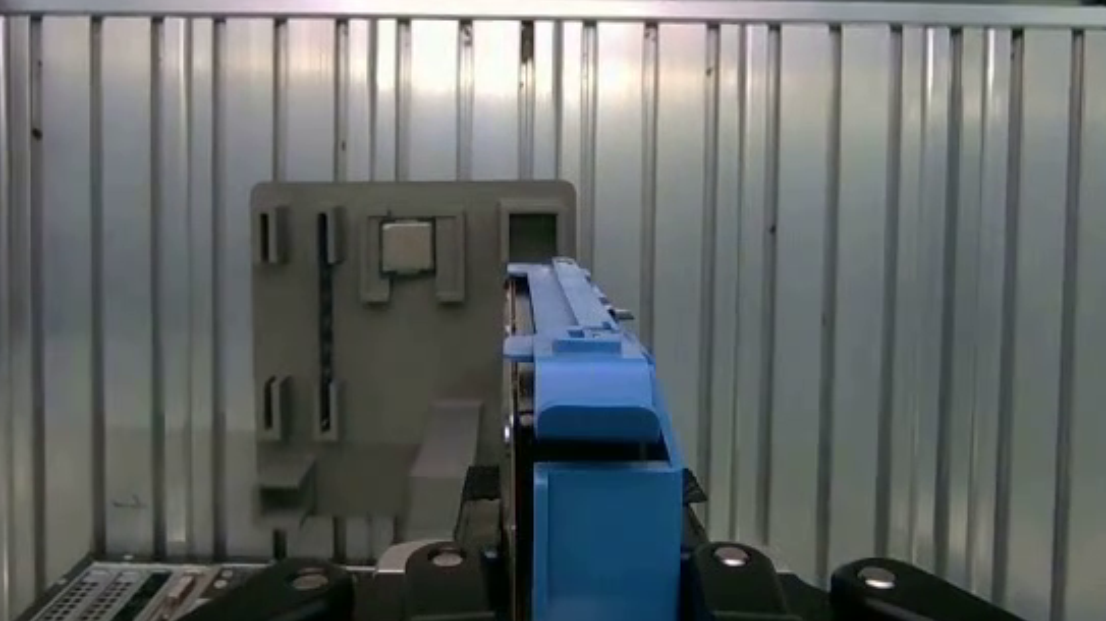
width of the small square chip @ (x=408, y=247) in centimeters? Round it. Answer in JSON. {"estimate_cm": 3}
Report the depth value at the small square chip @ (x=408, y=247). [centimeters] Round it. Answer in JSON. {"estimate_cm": 51}
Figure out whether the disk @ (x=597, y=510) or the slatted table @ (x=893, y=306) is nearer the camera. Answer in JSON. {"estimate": "disk"}
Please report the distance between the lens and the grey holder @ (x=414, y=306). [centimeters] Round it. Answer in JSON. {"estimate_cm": 52}
